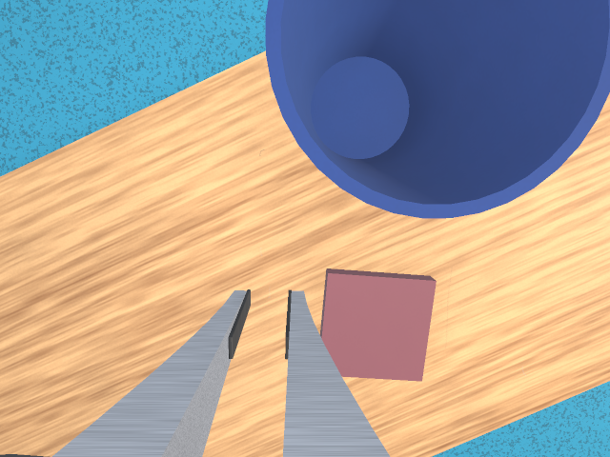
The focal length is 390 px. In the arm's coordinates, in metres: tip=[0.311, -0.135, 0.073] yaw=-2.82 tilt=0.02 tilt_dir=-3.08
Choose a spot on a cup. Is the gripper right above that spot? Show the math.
Cup: pixel (438, 94)
Where the gripper would land: (273, 271)
Offset right in the image ≈ 0.063 m
Offset up in the image ≈ 0.077 m
Image right, in the arm's axes = (cos(yaw), sin(yaw)) = (cos(-2.82), sin(-2.82)) = (-0.949, -0.316)
Image up, in the arm's axes = (-sin(yaw), cos(yaw)) = (0.316, -0.949)
Move = offset right × image right + offset up × image up = 0.063 × (-0.949, -0.316) + 0.077 × (0.316, -0.949) = (-0.035, -0.093) m
Target = tip + move = (0.311, -0.135) + (-0.035, -0.093) = (0.276, -0.228) m
Length of the move = √((-0.035)² + (-0.093)²) = 0.099 m
Lined up (within 0.02 m)? 0.099 ≥ 0.02, so no
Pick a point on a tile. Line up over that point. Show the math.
Tile: pixel (377, 323)
Where the gripper would land: (273, 271)
Offset right in the image ≈ 0.049 m
Offset up in the image ≈ -0.023 m
Image right, in the arm's axes = (cos(yaw), sin(yaw)) = (cos(-2.82), sin(-2.82)) = (-0.949, -0.316)
Image up, in the arm's axes = (-sin(yaw), cos(yaw)) = (0.316, -0.949)
Move = offset right × image right + offset up × image up = 0.049 × (-0.949, -0.316) + (-0.023) × (0.316, -0.949) = (-0.054, 0.006) m
Target = tip + move = (0.311, -0.135) + (-0.054, 0.006) = (0.257, -0.129) m
Length of the move = √((-0.054)² + 0.006²) = 0.054 m
Lined up to begin with (within 0.02 m)? 0.054 ≥ 0.02, so no
